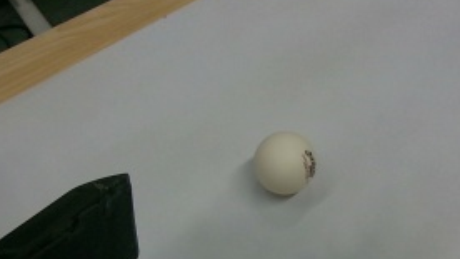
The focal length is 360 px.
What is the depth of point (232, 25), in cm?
33.6
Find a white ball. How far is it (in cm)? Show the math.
Location: (284, 159)
Endpoints: (262, 185), (306, 141)
Span in pixels = sqrt((306 - 262)^2 + (185 - 141)^2) = 62 px
Actual span: about 3.8 cm
Distance from the camera = focal length * actual span / span in pixels = 360 * 3.8 / 62 = 22.1 cm
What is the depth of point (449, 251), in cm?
22.0
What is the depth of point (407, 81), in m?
0.293
